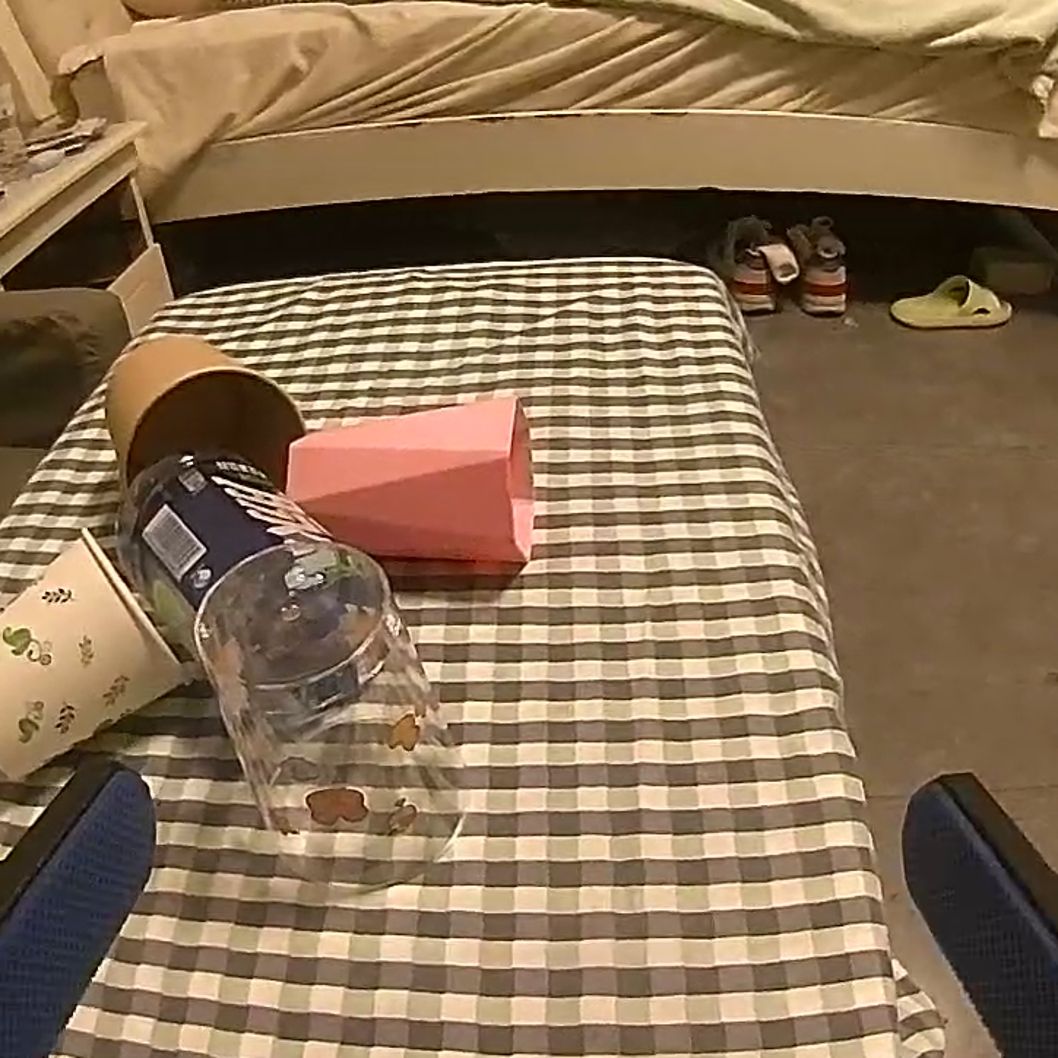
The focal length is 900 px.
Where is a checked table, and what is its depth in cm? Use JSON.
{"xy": [535, 994], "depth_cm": 23.6}
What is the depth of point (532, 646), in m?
0.342
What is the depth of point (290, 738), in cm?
24.2
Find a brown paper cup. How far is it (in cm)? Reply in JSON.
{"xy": [184, 409], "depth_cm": 36.3}
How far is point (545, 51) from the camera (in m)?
1.296
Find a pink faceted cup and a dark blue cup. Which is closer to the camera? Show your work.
Pink faceted cup: pixel (418, 490), depth ~ 34.6 cm
Dark blue cup: pixel (206, 526), depth ~ 30.9 cm
Comparison: 30.9 < 34.6
Closer: dark blue cup
